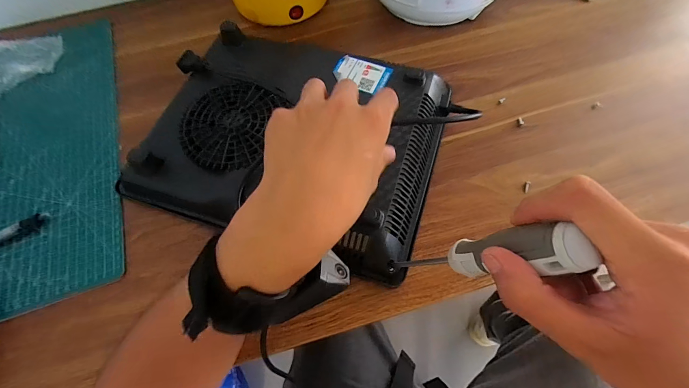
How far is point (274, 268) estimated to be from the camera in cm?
16.5

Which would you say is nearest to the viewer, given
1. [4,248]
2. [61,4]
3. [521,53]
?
[4,248]

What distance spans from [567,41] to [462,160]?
281mm

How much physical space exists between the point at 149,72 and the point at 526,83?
0.54m

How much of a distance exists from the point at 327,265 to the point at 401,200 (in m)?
0.13

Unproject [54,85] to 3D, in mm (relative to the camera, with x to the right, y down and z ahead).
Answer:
(-417, -156, 449)

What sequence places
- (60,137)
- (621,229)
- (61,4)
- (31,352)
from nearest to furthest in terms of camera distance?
(621,229) → (31,352) → (60,137) → (61,4)

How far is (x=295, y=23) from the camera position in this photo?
49.6 centimetres

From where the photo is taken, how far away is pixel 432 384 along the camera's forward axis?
55.8 cm

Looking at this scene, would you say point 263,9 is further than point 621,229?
Yes

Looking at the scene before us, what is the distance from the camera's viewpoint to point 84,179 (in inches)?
15.05

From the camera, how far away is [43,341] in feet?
1.01

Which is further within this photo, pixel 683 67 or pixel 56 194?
pixel 683 67

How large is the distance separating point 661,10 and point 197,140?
0.70 m

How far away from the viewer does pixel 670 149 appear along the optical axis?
14.53 inches

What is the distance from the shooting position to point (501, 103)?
1.351 feet

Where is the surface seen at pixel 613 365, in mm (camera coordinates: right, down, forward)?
(117, 75, 135)

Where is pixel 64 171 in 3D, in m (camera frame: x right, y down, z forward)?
(-0.348, -0.027, 0.388)

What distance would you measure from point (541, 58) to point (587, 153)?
16.7 centimetres

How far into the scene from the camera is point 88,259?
340mm

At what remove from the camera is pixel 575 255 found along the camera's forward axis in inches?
5.28

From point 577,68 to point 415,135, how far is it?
0.960ft

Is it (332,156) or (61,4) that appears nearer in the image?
(332,156)
